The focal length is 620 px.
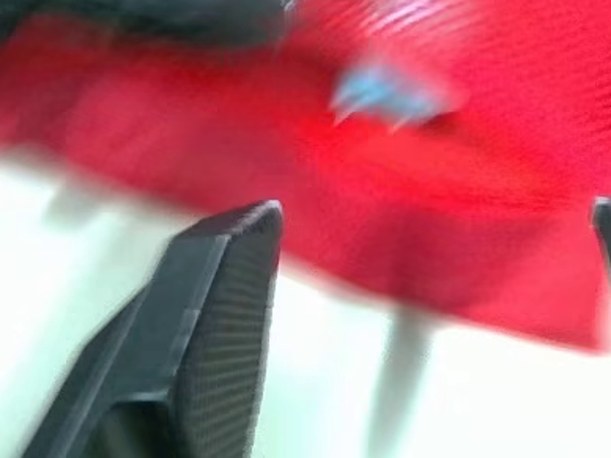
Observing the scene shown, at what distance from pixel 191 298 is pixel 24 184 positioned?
14.8 cm

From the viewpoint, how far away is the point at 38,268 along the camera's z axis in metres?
0.18

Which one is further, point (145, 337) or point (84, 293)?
point (84, 293)

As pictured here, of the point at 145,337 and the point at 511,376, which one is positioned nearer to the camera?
the point at 145,337

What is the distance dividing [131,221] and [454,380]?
101 millimetres

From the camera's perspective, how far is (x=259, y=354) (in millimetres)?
89

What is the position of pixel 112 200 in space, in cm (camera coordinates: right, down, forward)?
(-5.7, -0.9, 18.9)

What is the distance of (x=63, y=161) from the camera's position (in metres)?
0.20

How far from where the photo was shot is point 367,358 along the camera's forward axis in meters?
0.15

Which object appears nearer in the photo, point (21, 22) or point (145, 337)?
point (145, 337)

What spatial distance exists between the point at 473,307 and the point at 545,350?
0.02 metres

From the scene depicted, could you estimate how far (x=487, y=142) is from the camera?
0.17m

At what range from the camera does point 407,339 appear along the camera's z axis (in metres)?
0.15

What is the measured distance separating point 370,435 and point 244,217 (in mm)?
76

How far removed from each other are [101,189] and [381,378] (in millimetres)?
102

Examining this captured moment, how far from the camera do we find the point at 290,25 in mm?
152

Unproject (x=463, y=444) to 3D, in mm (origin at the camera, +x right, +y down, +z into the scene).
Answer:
(36, 49, 139)

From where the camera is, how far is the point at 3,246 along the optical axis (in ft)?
0.61

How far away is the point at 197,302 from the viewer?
69 mm

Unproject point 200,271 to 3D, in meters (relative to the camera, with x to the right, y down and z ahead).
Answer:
(-0.012, 0.005, 0.073)

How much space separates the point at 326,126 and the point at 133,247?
6.5 centimetres
